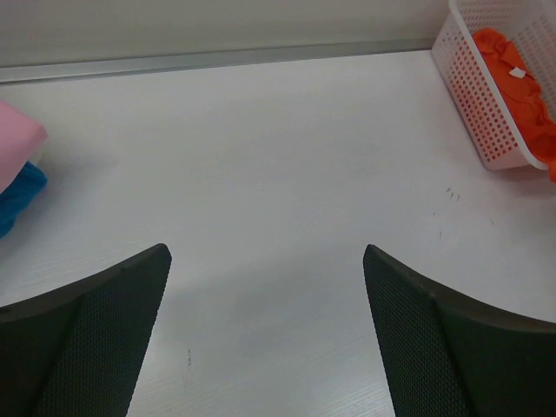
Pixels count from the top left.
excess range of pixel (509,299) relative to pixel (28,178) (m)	0.218
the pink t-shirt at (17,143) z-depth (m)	0.305
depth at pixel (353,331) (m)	0.476
